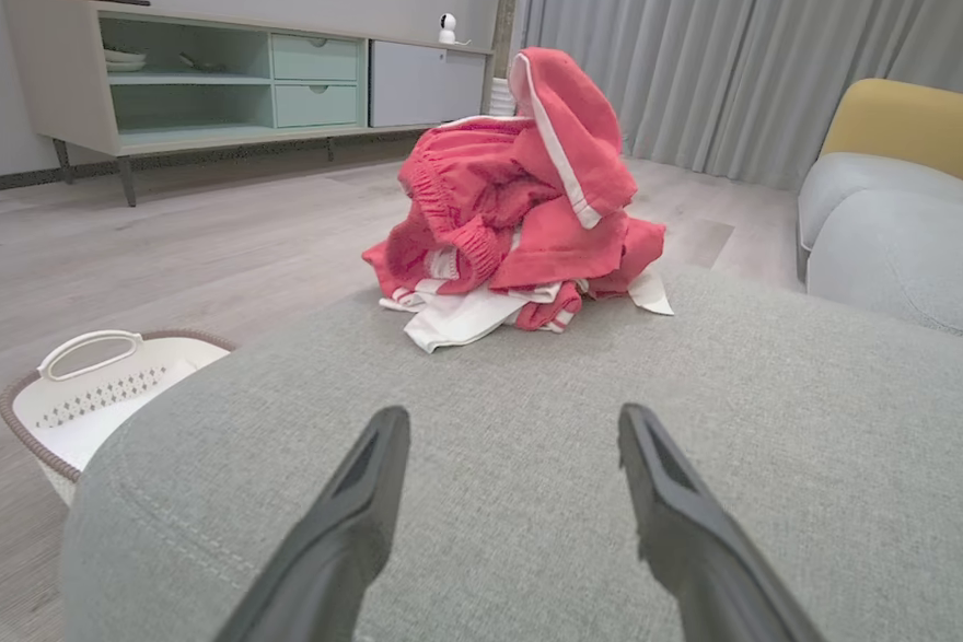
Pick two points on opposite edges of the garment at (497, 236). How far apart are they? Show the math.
Actual size: about 17.7 cm
Opposite edges: (410, 310), (619, 133)
Apparent size = sqrt((619 - 410)^2 + (310 - 133)^2) = 274 px
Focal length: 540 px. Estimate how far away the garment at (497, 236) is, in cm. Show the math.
Depth = focal length * actual size / apparent size = 540 * 17.7 / 274 = 34.9 cm
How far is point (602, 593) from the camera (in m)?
0.194
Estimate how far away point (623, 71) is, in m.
3.484
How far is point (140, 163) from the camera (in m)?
1.856
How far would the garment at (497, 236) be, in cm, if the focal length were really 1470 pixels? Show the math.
Depth = focal length * actual size / apparent size = 1470 * 17.7 / 274 = 95.0 cm
